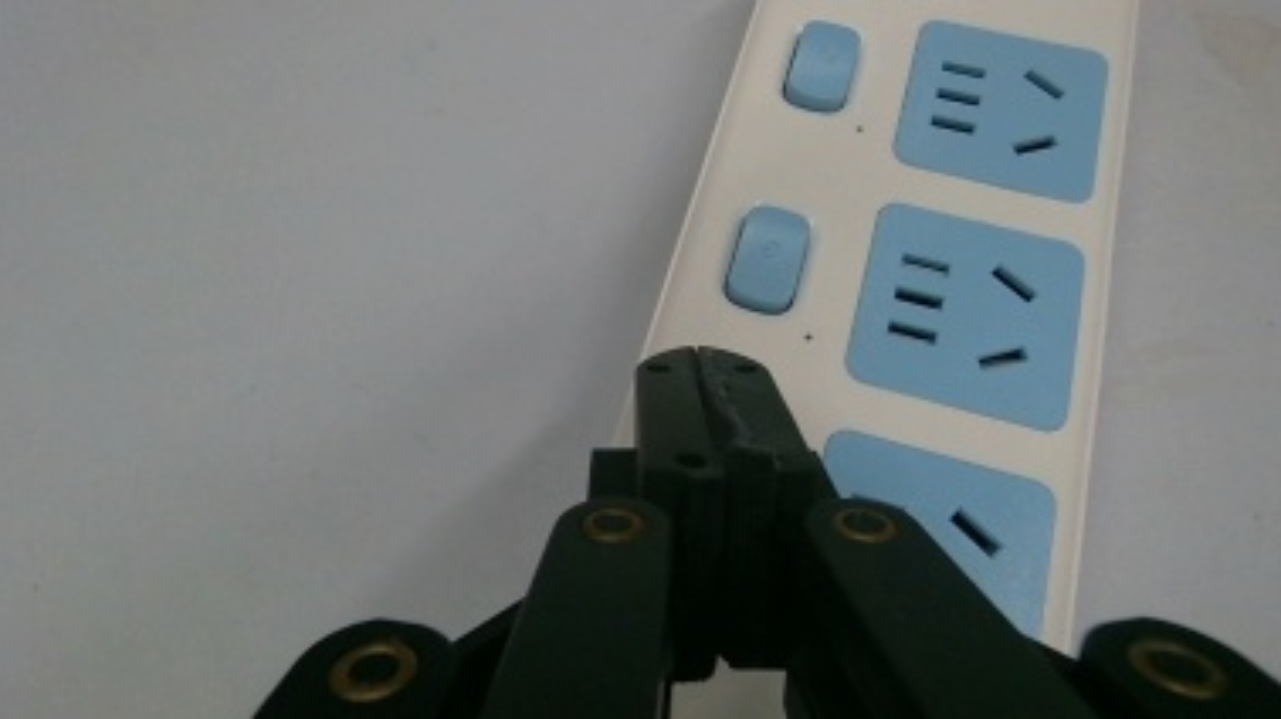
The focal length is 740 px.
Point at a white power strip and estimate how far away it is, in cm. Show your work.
Location: (889, 266)
Opposite edges: (670, 277), (1101, 324)
Apparent size = √((1101 − 670)² + (324 − 277)²) = 434 px
Physical size ≈ 6.9 cm
Depth = focal length × physical size / apparent size = 740 × 6.9 / 434 = 11.8 cm
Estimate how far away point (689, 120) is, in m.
0.168
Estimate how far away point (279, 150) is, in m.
0.167
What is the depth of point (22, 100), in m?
0.173
